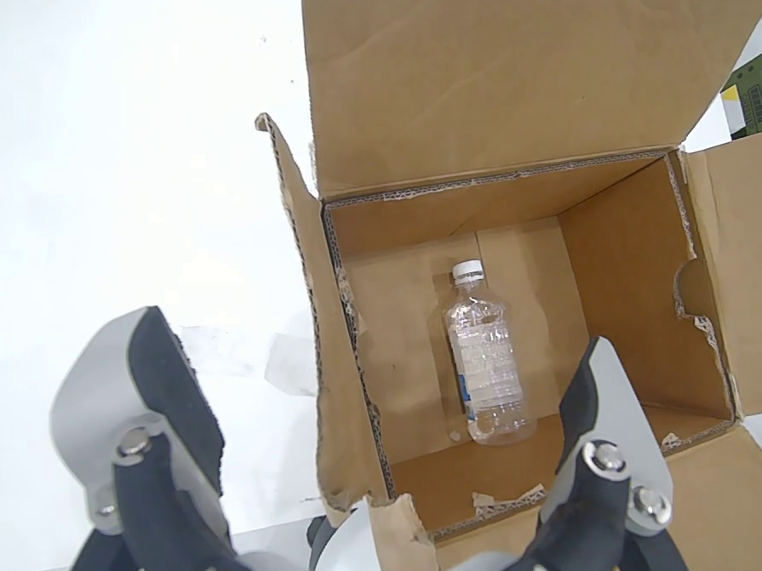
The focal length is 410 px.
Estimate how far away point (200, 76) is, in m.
0.41
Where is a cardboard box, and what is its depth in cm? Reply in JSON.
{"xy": [511, 122], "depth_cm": 25.8}
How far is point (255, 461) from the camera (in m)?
0.40
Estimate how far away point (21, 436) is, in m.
0.35
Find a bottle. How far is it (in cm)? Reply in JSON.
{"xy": [492, 393], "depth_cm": 39.9}
